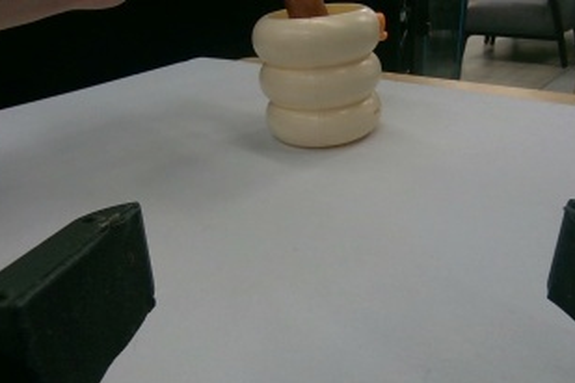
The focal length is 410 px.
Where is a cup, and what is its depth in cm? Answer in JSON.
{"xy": [319, 75], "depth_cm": 30.6}
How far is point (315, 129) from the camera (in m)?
0.326
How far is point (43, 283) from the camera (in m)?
0.059
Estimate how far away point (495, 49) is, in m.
3.567
